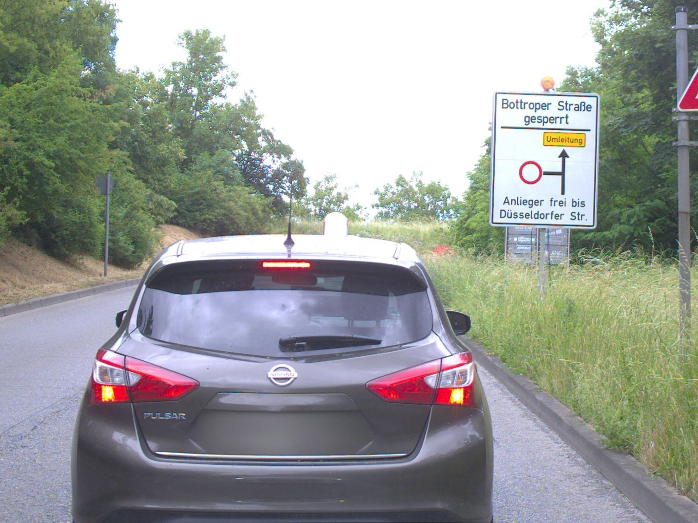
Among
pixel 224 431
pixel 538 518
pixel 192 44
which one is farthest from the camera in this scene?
pixel 192 44

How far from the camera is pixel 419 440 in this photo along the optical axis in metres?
5.85

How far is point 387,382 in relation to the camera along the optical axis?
5.83m

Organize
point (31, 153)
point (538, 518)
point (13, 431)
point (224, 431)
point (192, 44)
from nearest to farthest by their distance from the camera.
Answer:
1. point (224, 431)
2. point (538, 518)
3. point (13, 431)
4. point (31, 153)
5. point (192, 44)

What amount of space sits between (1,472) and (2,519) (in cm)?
156

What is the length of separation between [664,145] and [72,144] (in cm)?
1492

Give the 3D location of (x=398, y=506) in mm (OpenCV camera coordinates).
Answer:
(192, 941, 5773)

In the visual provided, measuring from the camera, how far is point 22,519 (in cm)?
792

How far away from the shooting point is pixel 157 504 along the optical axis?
5.76 m

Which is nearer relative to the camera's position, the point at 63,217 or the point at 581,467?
the point at 581,467

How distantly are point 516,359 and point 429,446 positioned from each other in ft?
36.0

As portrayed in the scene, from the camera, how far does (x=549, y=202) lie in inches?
871

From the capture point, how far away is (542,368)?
14.2 metres

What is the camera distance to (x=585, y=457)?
412 inches

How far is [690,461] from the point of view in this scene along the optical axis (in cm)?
833

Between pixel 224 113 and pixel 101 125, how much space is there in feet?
138

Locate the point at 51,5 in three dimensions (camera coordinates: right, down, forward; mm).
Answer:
(-7221, -6183, 36352)

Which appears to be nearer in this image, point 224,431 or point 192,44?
point 224,431

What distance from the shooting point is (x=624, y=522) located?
817cm

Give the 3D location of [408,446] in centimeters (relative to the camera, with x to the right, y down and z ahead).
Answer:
(23, 72, 583)

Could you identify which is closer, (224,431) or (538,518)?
(224,431)

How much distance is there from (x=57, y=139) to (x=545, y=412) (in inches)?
918

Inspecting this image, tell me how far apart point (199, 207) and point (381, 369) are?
65825 mm
